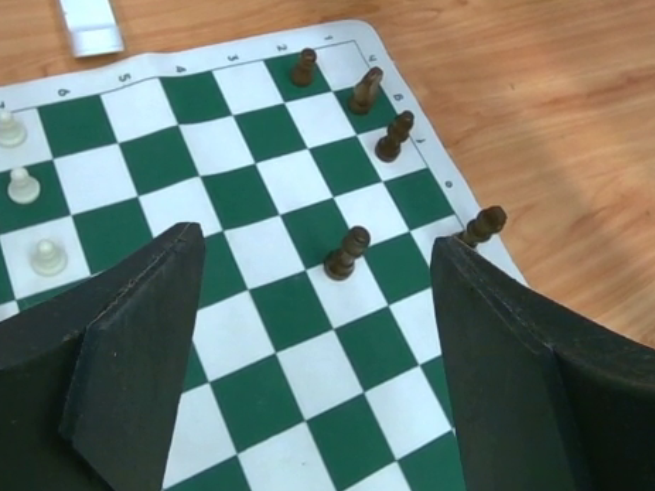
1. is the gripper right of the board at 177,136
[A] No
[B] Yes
B
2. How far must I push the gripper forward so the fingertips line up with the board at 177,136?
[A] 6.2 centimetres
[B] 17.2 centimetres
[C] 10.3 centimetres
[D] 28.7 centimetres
B
